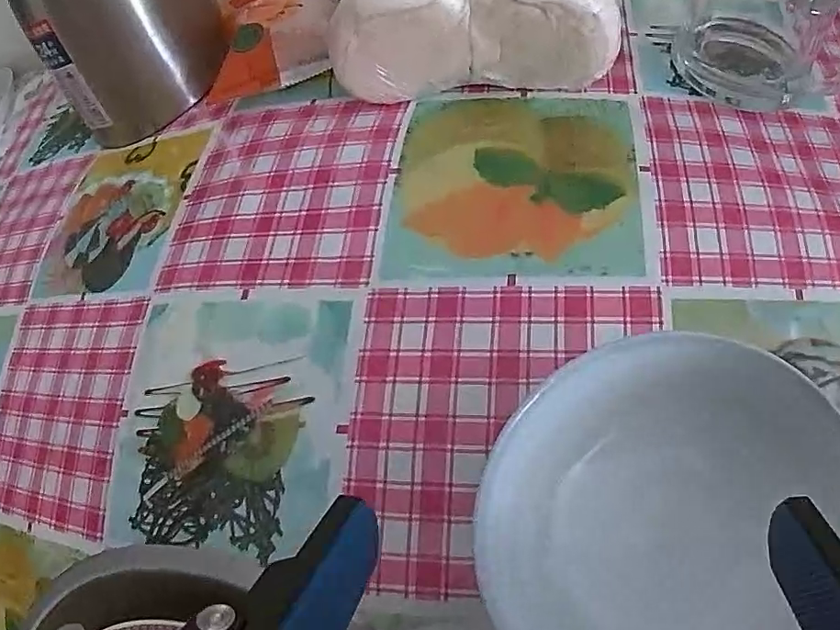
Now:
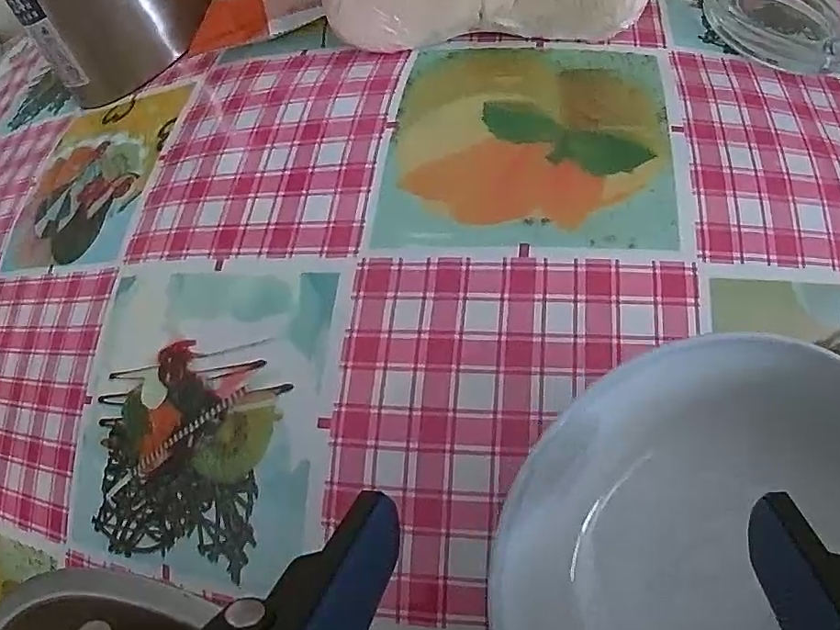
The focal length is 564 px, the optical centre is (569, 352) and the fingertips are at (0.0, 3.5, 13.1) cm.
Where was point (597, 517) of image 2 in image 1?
[571, 496]
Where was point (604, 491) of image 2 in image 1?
[568, 477]
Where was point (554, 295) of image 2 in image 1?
[537, 317]
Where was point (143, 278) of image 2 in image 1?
[174, 306]
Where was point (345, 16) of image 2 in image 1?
[350, 71]
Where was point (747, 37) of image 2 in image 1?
[711, 79]
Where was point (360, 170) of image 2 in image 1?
[368, 211]
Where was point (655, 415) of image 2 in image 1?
[606, 407]
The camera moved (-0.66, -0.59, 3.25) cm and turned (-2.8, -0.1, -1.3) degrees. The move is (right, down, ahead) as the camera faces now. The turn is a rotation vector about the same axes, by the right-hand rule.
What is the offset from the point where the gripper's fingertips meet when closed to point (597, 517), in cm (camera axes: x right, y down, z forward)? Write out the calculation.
Match in image 1: (571, 496)
Lens distortion: small
Without the rotation = (571, 496) rotated by (2.8, 0.1, 1.3) degrees = (569, 467)
Parallax in y = 467 - 517 = -50 px
Pixels from centre = 467 - 352 = 115 px
Depth = (focal length × move down - pixels from centre × move ahead) / parallax = (564 × (-0.59) - 115 × 3.25) / (-50) = (-332.76 - 373.75) / (-50) = -706.51 / (-50) = 14.1 cm
Right of the camera ≈ 0.7 cm
Down from the camera ≈ 4.3 cm
Offset = (right, down, depth) - fingertips = (0.7, 4.3, 14.1) - (0.0, 3.5, 13.1) = (0.7, 0.8, 1.0) cm
Would closing now pinch that exact spot? maybe
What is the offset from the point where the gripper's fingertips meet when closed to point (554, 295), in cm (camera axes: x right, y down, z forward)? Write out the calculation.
Match in image 1: (537, 317)
Lens distortion: small
Without the rotation = (537, 317) rotated by (2.8, 0.1, 1.3) degrees = (539, 289)
Parallax in x = 539 - 554 = -15 px
Pixels from centre = 539 - 569 = -30 px
Depth = (focal length × move right - pixels from centre × move ahead) / parallax = (564 × (-0.66) - (-30) × 3.25) / (-15) = (-372.24 - (-97.5)) / (-15) = -274.74 / (-15) = 18.3 cm
Right of the camera = (x - centre x) × depth / focal length = (554 - 569) × 18.3 / 564 = -0.5 cm
Down from the camera = (y - centre y) × depth / focal length = (295 - 352) × 18.3 / 564 = -1.8 cm
Offset = (right, down, depth) - fingertips = (-0.5, -1.8, 18.3) - (0.0, 3.5, 13.1) = (-0.5, -5.3, 5.2) cm
Would closing now pinch that exact spot? no
